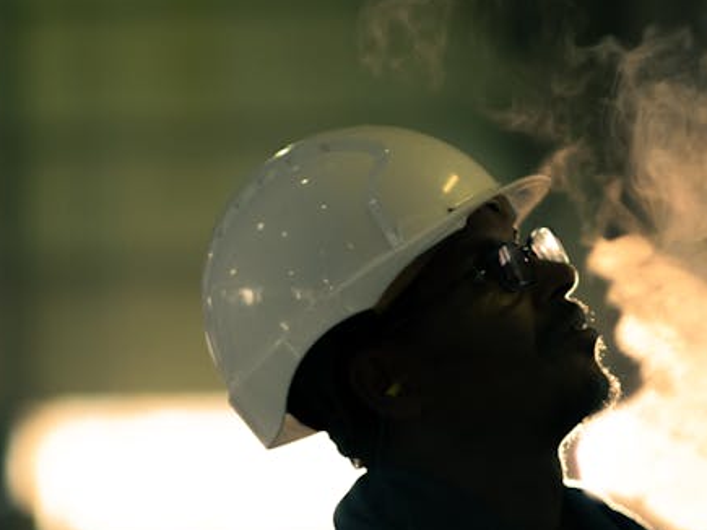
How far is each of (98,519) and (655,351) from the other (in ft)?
26.8

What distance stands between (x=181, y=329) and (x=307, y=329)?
8.86 metres

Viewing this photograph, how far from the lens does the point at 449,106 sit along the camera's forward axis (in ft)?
33.9

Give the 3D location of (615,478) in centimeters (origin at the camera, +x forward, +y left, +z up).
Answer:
(223, -31, -25)

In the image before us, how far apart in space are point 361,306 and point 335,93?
900 centimetres

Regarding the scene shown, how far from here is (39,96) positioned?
1045cm

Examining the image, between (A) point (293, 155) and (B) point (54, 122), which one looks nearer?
(A) point (293, 155)

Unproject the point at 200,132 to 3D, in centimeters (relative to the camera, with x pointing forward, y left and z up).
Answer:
(1051, 86, 74)

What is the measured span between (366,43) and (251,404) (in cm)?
850

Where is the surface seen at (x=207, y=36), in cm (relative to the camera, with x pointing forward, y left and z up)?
(1054, 82, 128)

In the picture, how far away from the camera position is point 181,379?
10.3 meters

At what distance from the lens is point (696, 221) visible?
2547mm

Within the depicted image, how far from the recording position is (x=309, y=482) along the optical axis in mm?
9656

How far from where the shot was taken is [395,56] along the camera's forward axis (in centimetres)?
1048

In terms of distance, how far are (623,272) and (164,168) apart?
8328 mm

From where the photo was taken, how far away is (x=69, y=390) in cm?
1030

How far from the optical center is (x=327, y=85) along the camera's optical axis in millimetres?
10464

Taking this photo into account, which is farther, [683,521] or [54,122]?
[54,122]

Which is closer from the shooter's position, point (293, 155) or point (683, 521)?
point (293, 155)

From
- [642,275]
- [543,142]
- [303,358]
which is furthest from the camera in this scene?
[543,142]

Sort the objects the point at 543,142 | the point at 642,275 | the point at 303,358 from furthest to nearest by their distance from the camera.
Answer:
the point at 543,142
the point at 642,275
the point at 303,358

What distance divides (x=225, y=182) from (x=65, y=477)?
186 centimetres

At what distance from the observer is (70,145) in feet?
34.4
